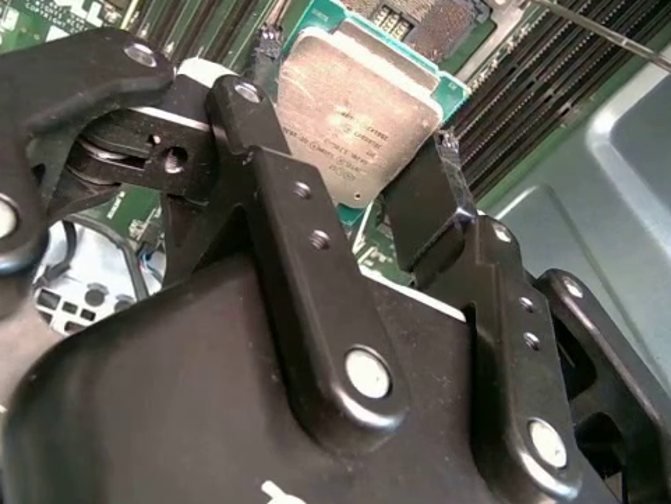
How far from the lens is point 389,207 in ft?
0.512

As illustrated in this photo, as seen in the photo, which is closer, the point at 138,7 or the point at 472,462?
the point at 472,462

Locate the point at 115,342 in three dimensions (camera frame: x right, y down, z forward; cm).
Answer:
(-2.4, 1.0, 6.0)

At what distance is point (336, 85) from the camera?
0.137 metres

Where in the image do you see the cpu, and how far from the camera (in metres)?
(359, 110), 0.141 metres

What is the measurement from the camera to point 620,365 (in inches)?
4.37

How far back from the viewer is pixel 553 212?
0.730 ft

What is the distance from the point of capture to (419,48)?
0.650 feet

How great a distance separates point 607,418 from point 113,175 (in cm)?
10.6

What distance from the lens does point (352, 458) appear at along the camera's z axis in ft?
0.217

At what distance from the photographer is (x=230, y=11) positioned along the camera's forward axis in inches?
7.26

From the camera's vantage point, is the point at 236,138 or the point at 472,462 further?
the point at 236,138

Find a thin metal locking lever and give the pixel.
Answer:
(603,28)

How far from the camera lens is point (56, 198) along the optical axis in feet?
0.326

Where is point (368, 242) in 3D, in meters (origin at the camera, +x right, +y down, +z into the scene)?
(0.015, -0.005, 0.263)

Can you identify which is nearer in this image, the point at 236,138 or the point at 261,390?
the point at 261,390

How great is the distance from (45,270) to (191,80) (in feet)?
0.643

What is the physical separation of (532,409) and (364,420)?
3.1 cm

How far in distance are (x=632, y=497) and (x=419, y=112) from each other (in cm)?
9.4
